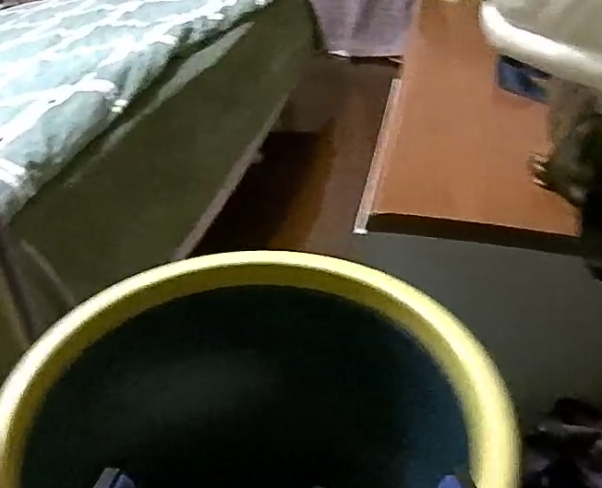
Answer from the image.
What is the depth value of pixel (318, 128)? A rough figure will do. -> 88 inches
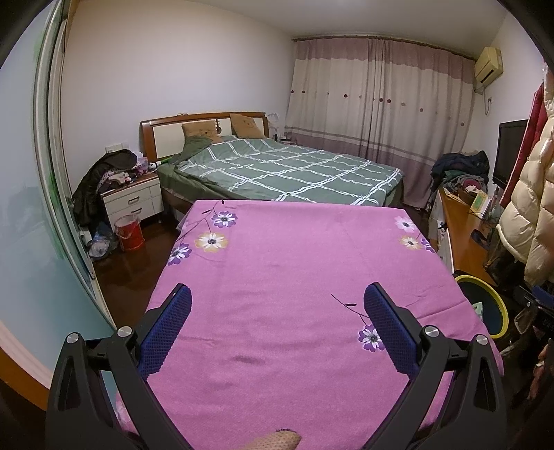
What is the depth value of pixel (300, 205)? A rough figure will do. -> 23 inches
